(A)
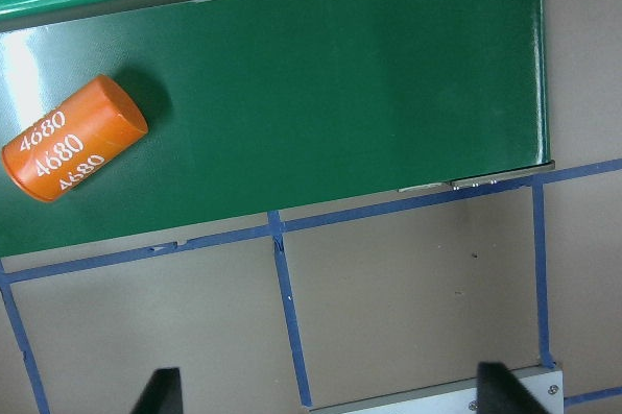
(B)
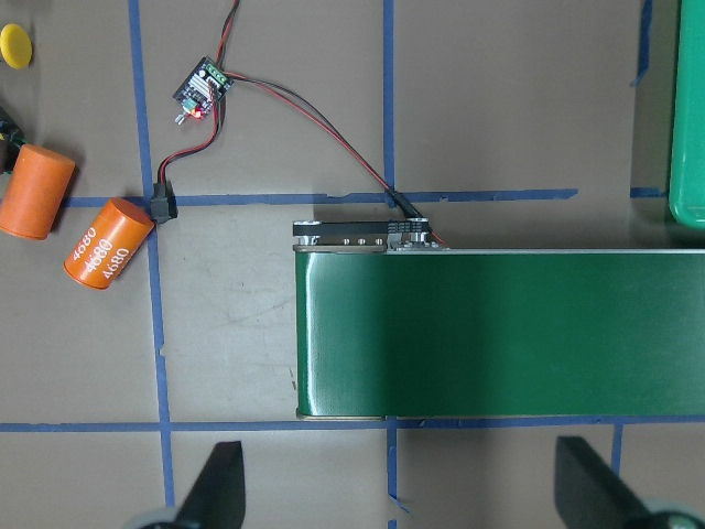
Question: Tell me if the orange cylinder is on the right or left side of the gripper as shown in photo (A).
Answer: Left

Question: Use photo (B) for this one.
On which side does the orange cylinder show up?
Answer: Left

